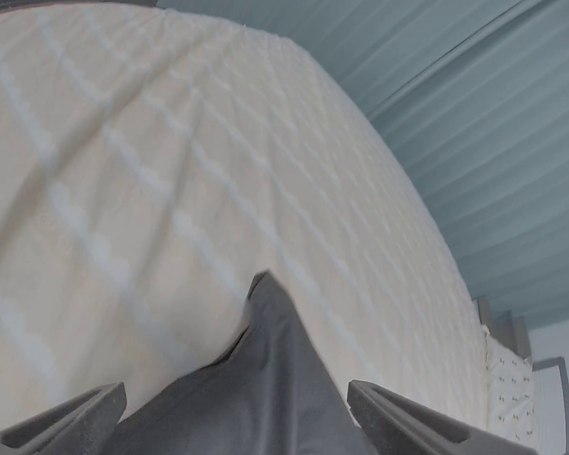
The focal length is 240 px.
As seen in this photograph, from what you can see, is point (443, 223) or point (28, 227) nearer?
point (28, 227)

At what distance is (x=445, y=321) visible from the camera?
0.593m

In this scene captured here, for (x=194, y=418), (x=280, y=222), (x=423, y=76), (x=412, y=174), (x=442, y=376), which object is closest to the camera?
(x=194, y=418)

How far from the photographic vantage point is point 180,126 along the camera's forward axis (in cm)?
24.6

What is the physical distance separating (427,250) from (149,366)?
0.783m

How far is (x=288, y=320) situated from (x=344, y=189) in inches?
11.96

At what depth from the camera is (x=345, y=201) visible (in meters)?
0.428

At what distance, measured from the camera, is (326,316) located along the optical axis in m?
0.264

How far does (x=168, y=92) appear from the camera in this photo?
263mm

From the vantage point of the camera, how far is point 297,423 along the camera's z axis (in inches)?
6.59

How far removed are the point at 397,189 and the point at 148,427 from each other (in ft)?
2.637

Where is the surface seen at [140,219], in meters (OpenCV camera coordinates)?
(-0.111, -0.009, 0.168)

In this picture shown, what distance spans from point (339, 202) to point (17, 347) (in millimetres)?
426

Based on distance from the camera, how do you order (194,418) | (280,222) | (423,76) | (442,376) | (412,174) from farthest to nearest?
(412,174) → (423,76) → (442,376) → (280,222) → (194,418)

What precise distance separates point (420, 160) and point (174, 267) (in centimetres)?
135.7

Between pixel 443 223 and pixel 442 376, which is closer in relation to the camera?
pixel 442 376

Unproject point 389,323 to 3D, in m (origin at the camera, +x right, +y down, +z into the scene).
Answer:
(0.170, 0.143, 0.358)

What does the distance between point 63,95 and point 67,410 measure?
276 mm

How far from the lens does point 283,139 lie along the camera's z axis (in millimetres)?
386

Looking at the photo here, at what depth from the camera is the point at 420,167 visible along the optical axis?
121.8 centimetres

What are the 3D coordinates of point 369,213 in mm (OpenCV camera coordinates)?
(168, -30, 482)

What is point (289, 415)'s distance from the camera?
0.549 feet

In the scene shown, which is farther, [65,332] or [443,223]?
[443,223]
